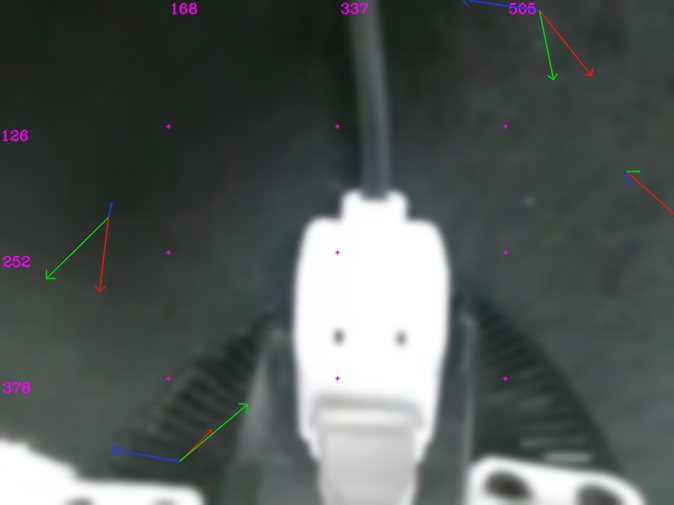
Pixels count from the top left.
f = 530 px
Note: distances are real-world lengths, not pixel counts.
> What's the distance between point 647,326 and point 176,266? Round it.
I'd say 0.10 meters.
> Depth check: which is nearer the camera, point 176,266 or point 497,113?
Point 497,113 is closer.
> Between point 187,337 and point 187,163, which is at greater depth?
Point 187,337 is further.
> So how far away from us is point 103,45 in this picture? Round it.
It's roughly 0.10 meters from the lens.
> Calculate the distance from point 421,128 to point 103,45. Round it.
Around 0.06 meters, point to point.
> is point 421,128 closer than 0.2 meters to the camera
yes
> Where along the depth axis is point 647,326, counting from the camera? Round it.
It's 0.11 meters away.
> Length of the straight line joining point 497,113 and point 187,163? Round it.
~0.06 meters
